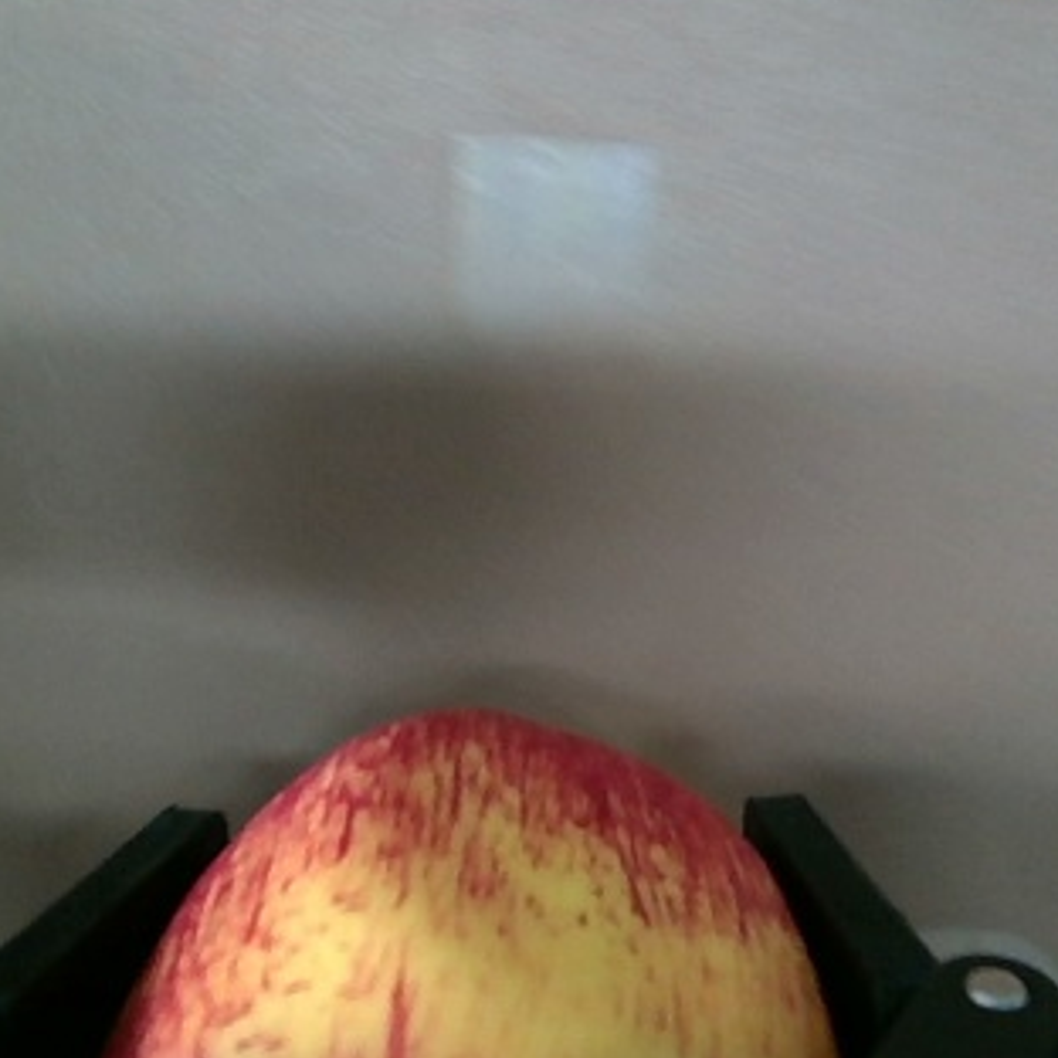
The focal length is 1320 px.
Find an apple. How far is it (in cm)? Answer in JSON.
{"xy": [483, 930], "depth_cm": 10.9}
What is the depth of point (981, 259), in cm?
16.8
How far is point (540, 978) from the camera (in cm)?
10.7
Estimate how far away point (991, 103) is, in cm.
16.7
